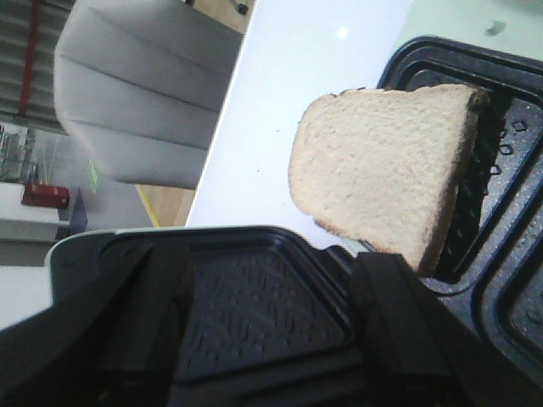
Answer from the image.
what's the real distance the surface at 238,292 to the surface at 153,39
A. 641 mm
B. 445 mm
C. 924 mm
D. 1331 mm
C.
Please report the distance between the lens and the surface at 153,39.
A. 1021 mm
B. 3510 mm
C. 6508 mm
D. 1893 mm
A.
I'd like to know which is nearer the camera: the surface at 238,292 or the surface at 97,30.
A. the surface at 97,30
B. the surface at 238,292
B.
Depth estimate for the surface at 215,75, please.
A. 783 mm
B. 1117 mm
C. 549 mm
B.
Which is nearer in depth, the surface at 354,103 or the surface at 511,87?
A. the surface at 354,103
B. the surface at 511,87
B.
